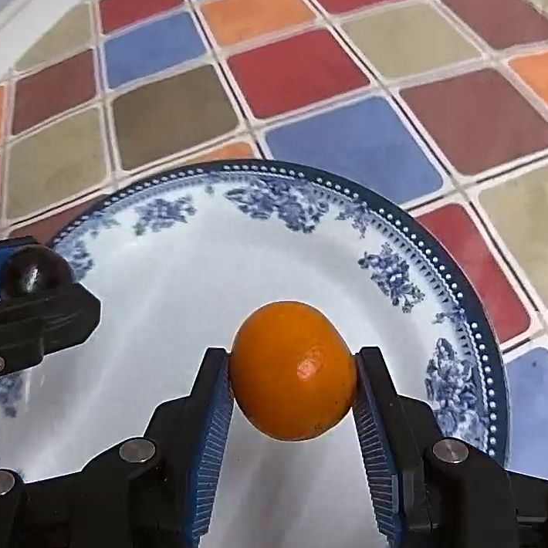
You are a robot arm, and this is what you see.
### If the photo were read like a map with north at the top, which of the dark fruit at (36, 270) or the orange fruit at (293, 370) would be further north?
the dark fruit

### If tape were laid horizontally from the left edge of the picture, which would it reach using less tape, the orange fruit at (293, 370) or the dark fruit at (36, 270)?
the dark fruit

### If you cropped rows off the top of the photo one at a time, which of the orange fruit at (293, 370) or the dark fruit at (36, 270) would disappear first?
the dark fruit

